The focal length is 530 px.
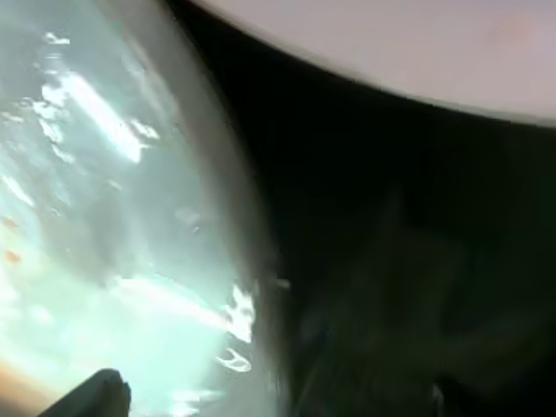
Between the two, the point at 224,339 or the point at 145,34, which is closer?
the point at 145,34

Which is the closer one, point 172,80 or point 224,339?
point 172,80

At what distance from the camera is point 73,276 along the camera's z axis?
13.4 cm

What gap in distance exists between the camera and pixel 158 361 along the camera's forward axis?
0.136 meters

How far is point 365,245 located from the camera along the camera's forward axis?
0.105 m

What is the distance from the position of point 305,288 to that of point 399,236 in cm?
2.5

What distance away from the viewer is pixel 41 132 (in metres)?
0.115

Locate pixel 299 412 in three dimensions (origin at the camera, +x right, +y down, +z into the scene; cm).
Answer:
(0.5, 5.2, 13.5)

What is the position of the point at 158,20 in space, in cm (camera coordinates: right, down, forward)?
(-2.2, -3.5, 9.6)

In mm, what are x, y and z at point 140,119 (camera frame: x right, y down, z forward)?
(-28, -18, 105)

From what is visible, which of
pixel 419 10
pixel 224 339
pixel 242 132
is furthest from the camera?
pixel 224 339

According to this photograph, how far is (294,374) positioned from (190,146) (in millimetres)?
62

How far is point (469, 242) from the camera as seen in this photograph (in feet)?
0.319

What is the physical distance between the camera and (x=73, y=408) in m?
0.076

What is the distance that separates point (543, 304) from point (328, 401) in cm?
5.7

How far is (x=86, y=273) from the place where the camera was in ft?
0.431

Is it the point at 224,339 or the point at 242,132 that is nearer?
the point at 242,132

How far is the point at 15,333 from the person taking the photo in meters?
0.153

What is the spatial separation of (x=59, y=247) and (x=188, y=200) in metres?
0.043

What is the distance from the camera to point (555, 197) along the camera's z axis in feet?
0.288

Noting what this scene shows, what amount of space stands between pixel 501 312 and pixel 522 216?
21 millimetres

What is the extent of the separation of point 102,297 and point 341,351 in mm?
61

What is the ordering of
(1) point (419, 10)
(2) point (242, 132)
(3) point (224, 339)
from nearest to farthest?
(1) point (419, 10)
(2) point (242, 132)
(3) point (224, 339)
